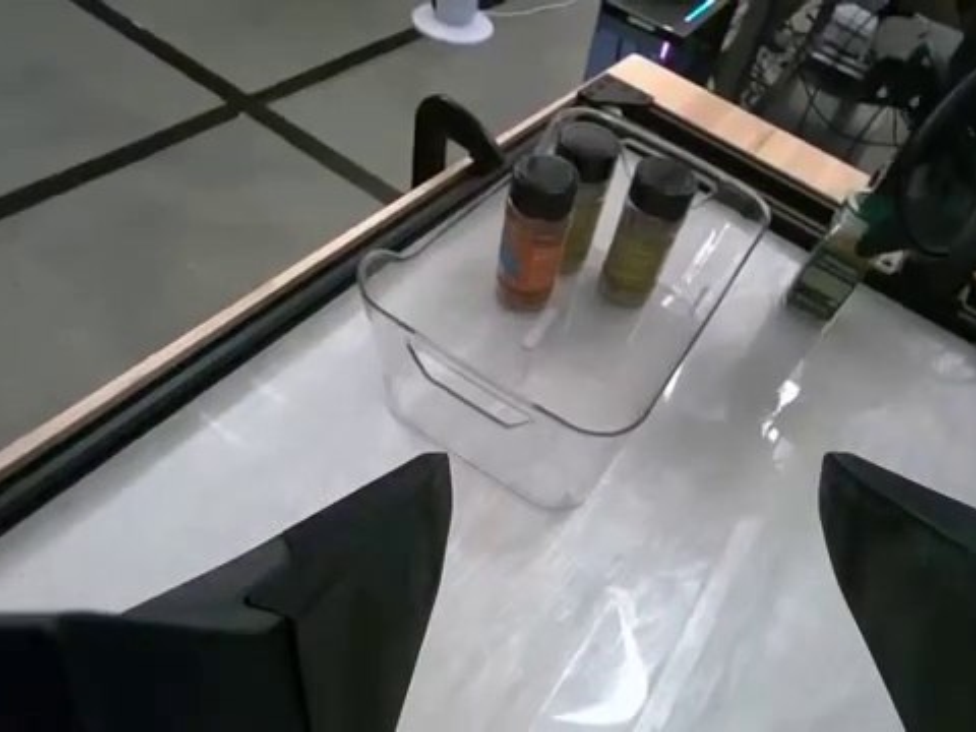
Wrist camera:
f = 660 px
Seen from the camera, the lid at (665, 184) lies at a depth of 44 cm.
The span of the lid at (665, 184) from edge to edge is 4 cm.
